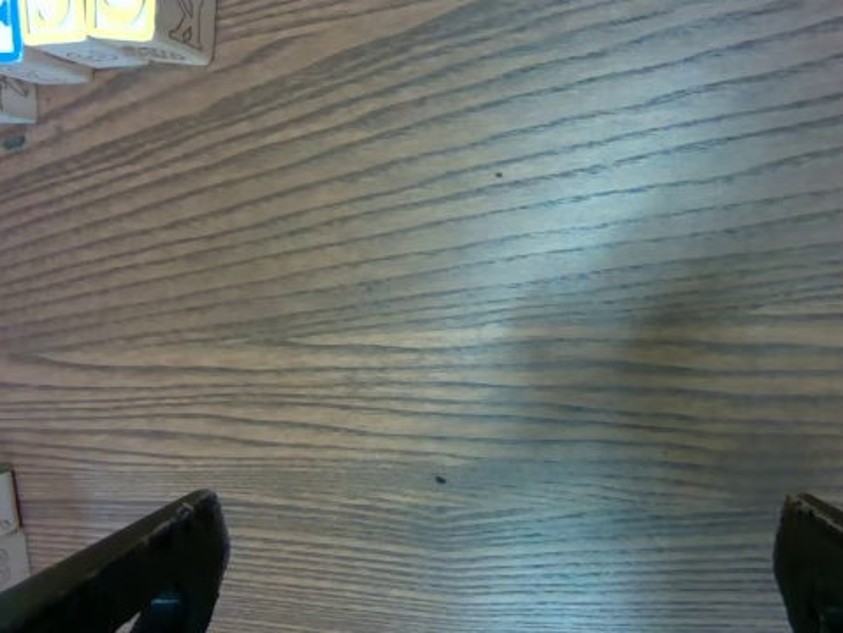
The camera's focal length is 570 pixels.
hand lateral shift for the whitish block at pixel <164, 27>:
12.2cm left
forward gap from fingertips along the gripper's pointing direction to the whitish block at pixel <164, 27>:
15.7cm
wrist frame vert delta from the gripper's centerline to the whitish block at pixel <164, 27>:
8.1cm up
